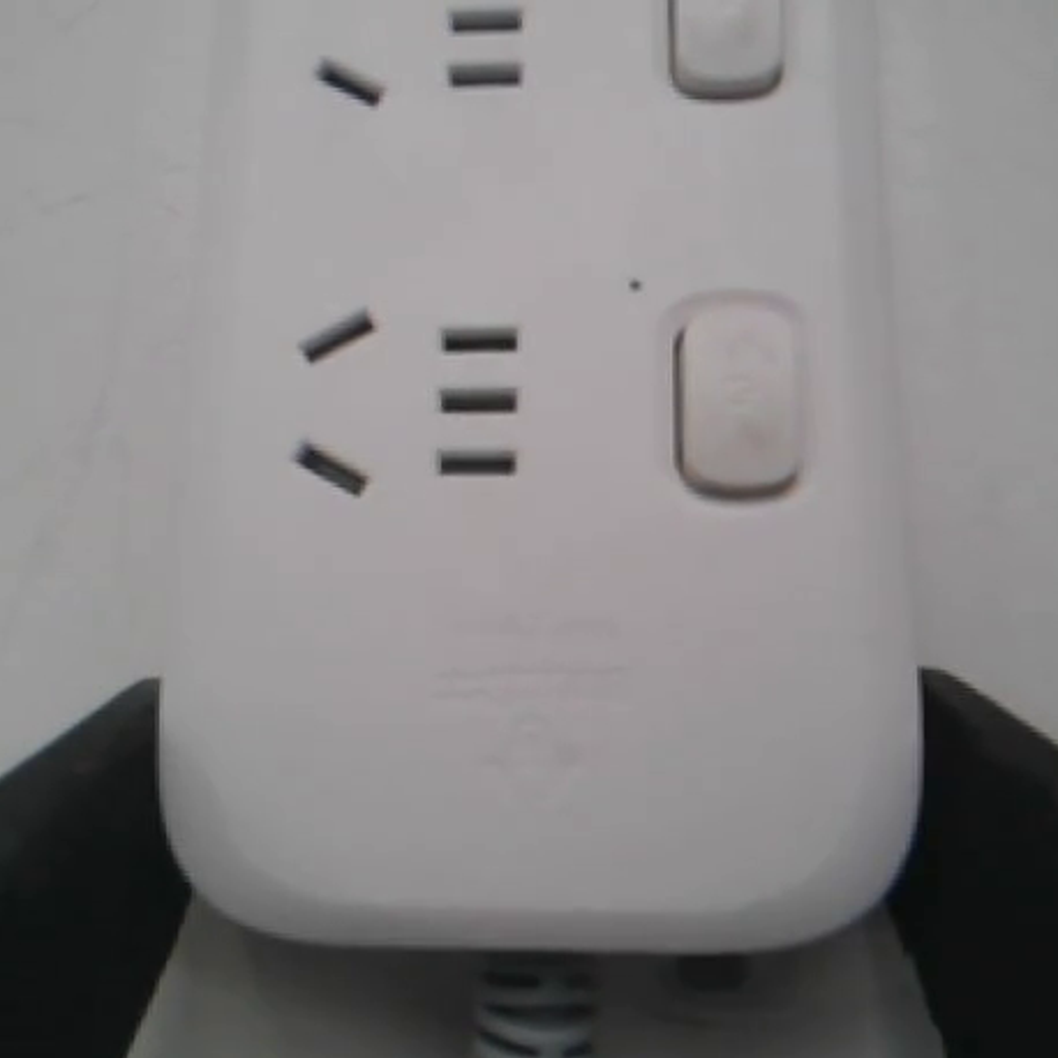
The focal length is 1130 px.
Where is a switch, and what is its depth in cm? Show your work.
Location: (728, 40)
Endpoints: (673, 49), (781, 49)
Apparent size = 781 - 673 = 108 px
Actual size ≈ 1.1 cm
Distance from the camera = focal length · actual size / apparent size = 1130 · 1.1 / 108 = 11.5 cm
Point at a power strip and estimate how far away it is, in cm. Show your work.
Location: (544, 668)
Endpoints: (190, 475), (895, 475)
Apparent size = 895 - 190 = 705 px
Actual size ≈ 6.9 cm
Distance from the camera = focal length · actual size / apparent size = 1130 · 6.9 / 705 = 11.1 cm
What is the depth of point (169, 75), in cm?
15.4
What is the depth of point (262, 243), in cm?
11.8
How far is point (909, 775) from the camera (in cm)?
10.2
